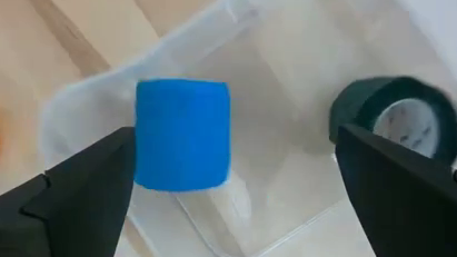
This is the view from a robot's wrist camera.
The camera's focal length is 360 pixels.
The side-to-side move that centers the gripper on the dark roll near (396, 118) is 2.9 inches right.
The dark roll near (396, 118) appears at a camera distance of 6.4 inches.
